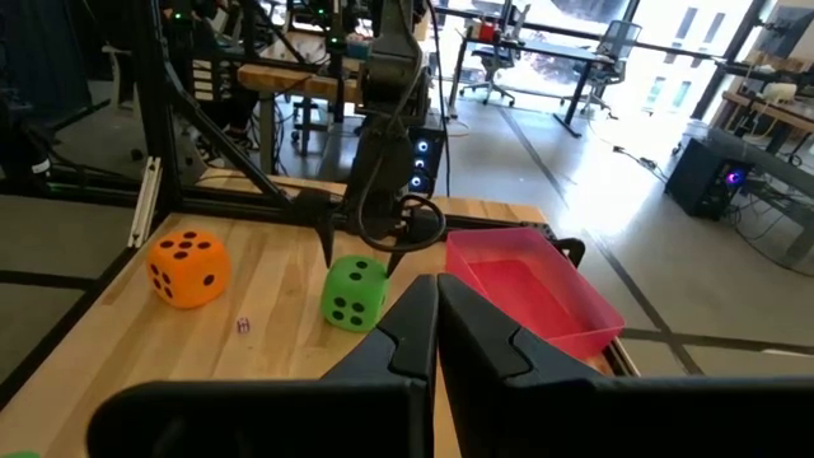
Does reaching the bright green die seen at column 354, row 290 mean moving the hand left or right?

The bright green die seen at column 354, row 290? left.

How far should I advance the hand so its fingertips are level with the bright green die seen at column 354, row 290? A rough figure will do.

About 15 inches.

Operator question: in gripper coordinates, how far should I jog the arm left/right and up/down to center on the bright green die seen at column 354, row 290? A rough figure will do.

It's 3 inches left and 8 inches down.

